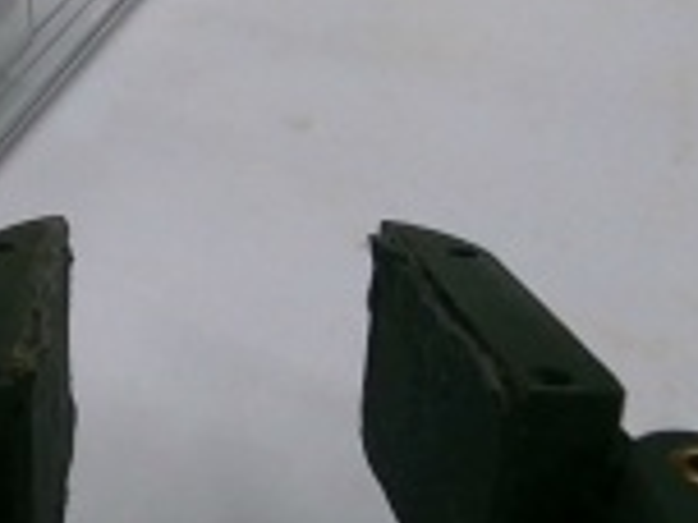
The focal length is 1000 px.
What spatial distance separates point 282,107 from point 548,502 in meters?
0.14

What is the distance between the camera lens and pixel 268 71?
0.21m

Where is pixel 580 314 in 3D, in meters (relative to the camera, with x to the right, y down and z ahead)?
(0.037, 0.009, 0.179)

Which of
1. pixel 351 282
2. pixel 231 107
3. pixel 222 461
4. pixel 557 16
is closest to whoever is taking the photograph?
pixel 222 461

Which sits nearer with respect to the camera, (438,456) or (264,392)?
(438,456)

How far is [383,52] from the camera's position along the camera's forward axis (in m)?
0.22

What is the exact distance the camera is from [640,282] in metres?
0.19

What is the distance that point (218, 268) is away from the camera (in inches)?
6.82

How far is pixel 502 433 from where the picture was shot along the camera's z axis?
0.246ft

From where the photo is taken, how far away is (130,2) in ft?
0.73

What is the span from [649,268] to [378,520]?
0.07 m

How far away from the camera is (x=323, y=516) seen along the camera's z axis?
0.14 metres

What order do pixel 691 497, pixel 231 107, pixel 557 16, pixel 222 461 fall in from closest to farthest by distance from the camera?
pixel 691 497
pixel 222 461
pixel 231 107
pixel 557 16

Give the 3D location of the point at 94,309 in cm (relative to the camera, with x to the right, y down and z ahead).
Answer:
(-4.3, 0.8, 16.3)

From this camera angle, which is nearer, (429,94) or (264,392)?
(264,392)

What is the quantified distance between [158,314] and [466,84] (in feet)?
0.29

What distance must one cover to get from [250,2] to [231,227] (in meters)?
0.07

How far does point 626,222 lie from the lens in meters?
0.20

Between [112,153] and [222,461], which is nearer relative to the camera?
[222,461]

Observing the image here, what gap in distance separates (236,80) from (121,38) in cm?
2.8

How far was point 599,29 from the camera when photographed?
0.24 metres

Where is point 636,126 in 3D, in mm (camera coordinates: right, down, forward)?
(56, -27, 216)

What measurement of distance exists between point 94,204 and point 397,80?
7.3 centimetres
